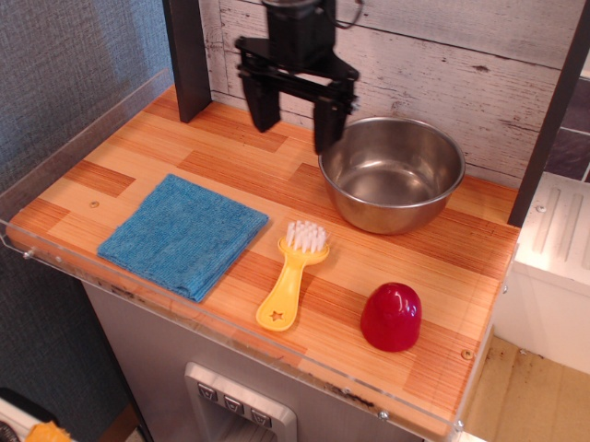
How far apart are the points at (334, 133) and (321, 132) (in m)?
0.02
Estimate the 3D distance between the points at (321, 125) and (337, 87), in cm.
3.0
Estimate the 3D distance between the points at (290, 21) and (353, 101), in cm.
6.7
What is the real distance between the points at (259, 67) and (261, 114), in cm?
3.6
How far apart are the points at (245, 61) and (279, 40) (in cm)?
5.2
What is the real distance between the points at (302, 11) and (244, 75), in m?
0.07
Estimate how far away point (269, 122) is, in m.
0.45
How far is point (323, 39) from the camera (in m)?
0.39
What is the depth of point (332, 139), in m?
0.42
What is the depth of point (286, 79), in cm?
40.4
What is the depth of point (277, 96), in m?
0.44
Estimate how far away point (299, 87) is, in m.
0.40
